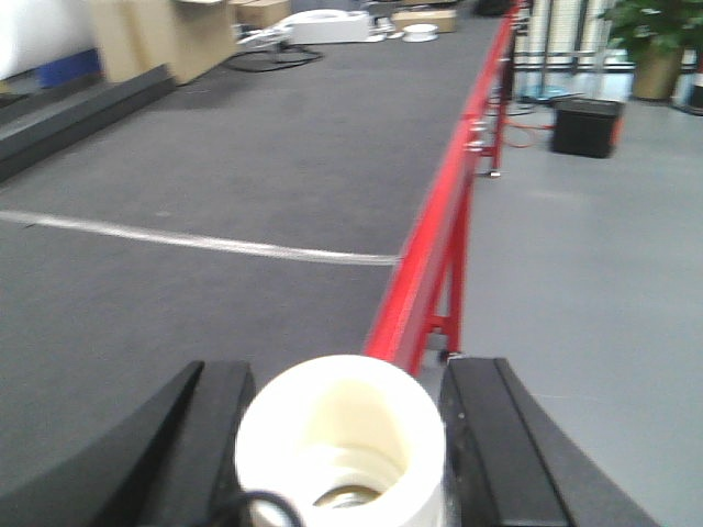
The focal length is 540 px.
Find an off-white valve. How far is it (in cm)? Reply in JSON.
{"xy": [341, 427], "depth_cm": 14.3}
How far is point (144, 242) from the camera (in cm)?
79.4
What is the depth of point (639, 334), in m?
2.205
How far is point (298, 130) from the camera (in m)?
1.118
